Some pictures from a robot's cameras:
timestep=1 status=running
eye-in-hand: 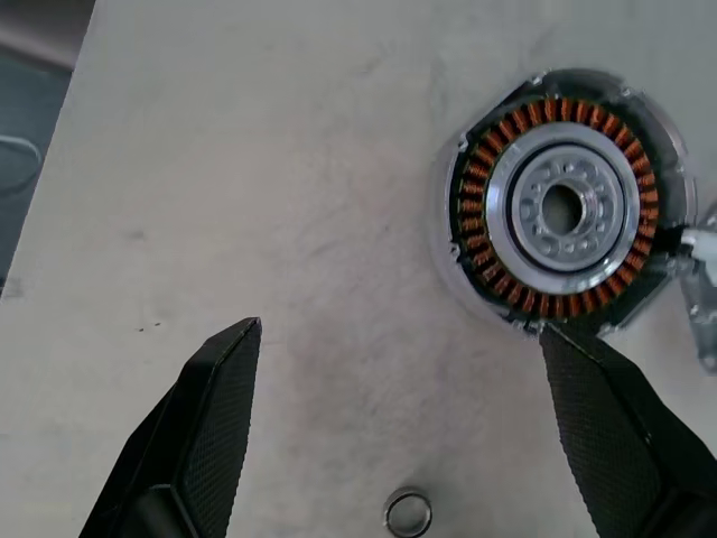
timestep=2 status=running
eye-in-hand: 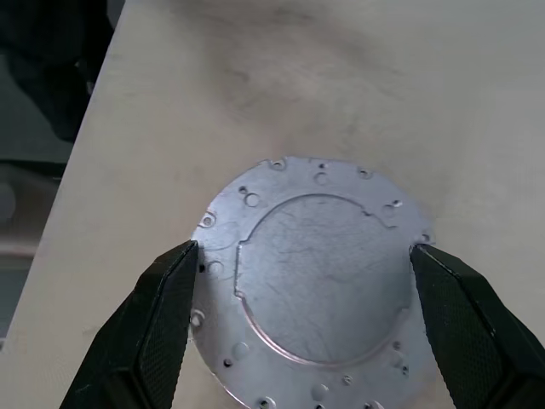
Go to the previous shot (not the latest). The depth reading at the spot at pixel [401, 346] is 169 millimeters.
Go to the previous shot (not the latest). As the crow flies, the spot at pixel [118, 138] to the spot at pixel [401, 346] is 126 millimeters.
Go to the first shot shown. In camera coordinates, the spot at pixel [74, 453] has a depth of 151 millimeters.
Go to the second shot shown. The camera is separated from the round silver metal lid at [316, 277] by 98 millimeters.
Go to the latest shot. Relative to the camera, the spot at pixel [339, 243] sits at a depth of 103 millimeters.
